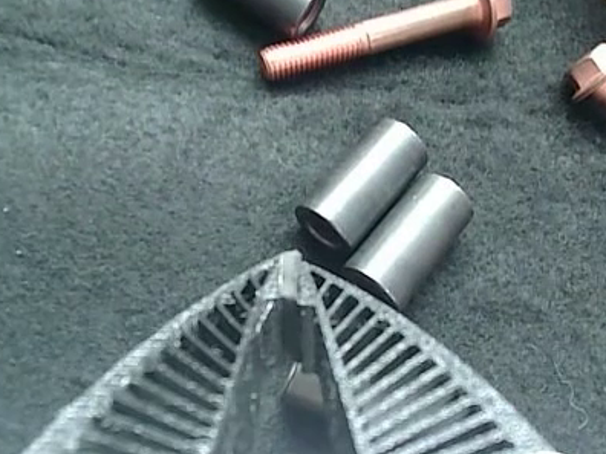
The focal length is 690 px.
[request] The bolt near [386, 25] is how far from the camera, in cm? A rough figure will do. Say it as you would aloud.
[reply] Eighteen centimetres.
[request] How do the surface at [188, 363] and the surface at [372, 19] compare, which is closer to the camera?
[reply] The surface at [188, 363].
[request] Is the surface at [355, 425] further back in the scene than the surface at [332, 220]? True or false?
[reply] False.
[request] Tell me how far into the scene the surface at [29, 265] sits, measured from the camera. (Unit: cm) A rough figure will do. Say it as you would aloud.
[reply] Sixteen centimetres.
